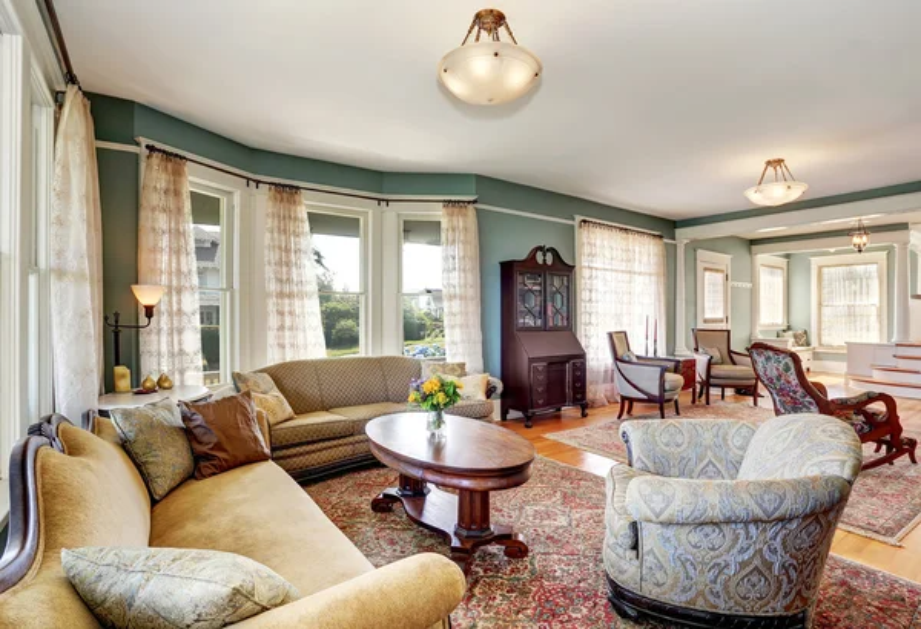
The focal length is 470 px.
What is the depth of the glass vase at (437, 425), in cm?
275.0
